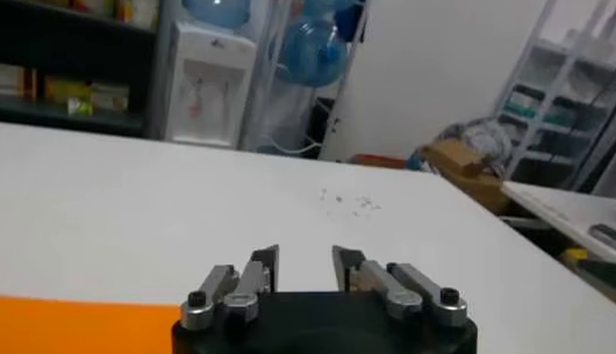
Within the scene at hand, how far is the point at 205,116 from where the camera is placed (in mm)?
1542

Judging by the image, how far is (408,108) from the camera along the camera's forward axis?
234.3cm

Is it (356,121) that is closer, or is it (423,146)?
(356,121)

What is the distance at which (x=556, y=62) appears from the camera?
2543 millimetres

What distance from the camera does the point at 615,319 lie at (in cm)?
53.6

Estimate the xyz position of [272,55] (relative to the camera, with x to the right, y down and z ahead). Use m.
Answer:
(-0.159, -0.542, 1.678)

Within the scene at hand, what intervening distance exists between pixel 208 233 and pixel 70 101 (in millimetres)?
1353

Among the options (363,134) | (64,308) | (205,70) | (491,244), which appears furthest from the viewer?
(363,134)

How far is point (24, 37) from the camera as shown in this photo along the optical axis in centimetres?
146.0

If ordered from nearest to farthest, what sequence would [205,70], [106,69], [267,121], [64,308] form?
1. [64,308]
2. [205,70]
3. [106,69]
4. [267,121]

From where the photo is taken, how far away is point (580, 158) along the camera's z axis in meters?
2.79

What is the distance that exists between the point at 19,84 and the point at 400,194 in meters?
1.55

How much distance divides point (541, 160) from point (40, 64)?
10.288 feet

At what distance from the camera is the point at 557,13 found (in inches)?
94.78

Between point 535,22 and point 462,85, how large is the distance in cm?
59.0

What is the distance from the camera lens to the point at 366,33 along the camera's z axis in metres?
2.02

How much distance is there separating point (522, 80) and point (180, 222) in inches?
105.72

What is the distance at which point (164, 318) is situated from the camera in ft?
1.06

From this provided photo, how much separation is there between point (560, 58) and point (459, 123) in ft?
2.61

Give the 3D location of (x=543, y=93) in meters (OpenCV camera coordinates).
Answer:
(1.583, -0.564, 2.599)

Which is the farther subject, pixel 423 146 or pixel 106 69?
pixel 423 146

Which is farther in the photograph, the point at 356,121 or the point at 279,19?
the point at 356,121

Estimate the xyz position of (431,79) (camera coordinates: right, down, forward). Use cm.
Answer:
(74.2, -58.7, 230.5)
